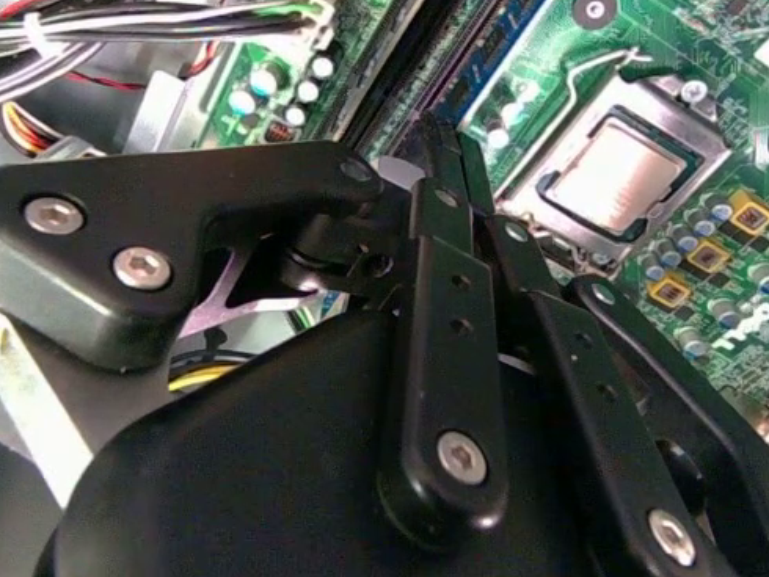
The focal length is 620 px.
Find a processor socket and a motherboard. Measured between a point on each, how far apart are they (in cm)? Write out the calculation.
Processor socket: at (606, 182), depth ≈ 19.4 cm
Motherboard: at (663, 54), depth ≈ 17.7 cm
Offset in the image plane ≈ 3.8 cm
Depth offset = 19.4 - 17.7 = 1.7 cm
Straight-line distance = √(offset in the image plane² + depth offset²) = √(3.8² + 1.7²) = 4.2 cm
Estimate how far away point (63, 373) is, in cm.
7.1
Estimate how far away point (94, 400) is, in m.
0.07
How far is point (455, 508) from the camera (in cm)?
6.1
